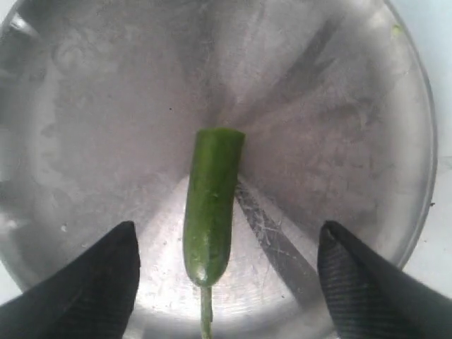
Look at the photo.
the vegetable at pixel (207, 225) depth (from camera) = 18.0cm
L/R of the vegetable at pixel (207, 225) w.r.t. gripper = left
